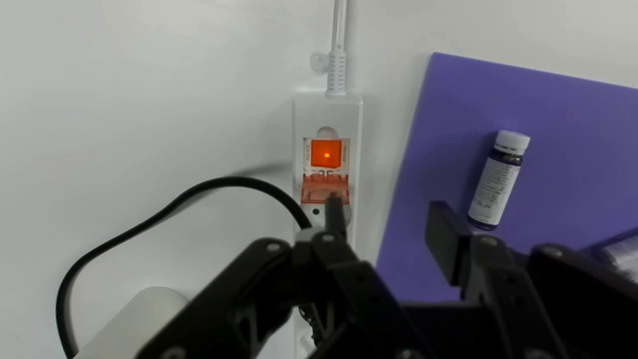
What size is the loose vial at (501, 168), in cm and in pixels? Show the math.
True span ≈ 7.9 cm
Edge pixels: (480, 227), (515, 132)
Apparent span = sqrt((515 - 480)^2 + (227 - 132)^2) = 101 px
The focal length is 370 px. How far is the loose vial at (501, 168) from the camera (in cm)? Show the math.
Depth = focal length * true span / apparent span = 370 * 7.9 / 101 = 28.9 cm
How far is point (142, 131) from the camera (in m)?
0.297
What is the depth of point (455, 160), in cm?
30.1
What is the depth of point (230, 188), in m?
0.313
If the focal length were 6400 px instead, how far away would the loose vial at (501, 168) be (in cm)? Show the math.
Depth = focal length * true span / apparent span = 6400 * 7.9 / 101 = 500.6 cm
